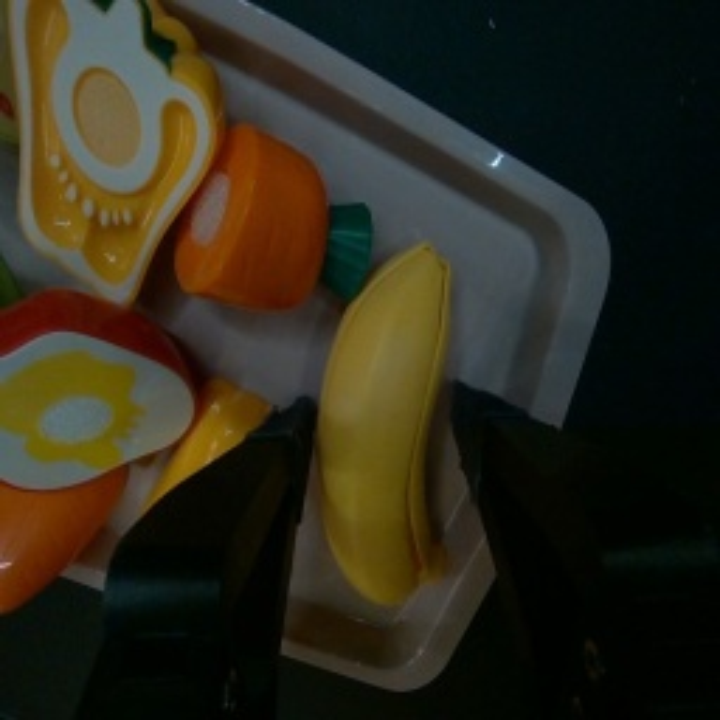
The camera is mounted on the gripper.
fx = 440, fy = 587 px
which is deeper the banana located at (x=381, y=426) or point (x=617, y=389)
Point (x=617, y=389)

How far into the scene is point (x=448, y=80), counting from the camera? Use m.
About 0.139m

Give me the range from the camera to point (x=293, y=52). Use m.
About 0.128m

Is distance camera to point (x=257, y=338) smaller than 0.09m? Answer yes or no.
No

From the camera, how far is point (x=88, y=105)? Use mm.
About 106mm

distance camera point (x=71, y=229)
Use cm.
About 11.6cm

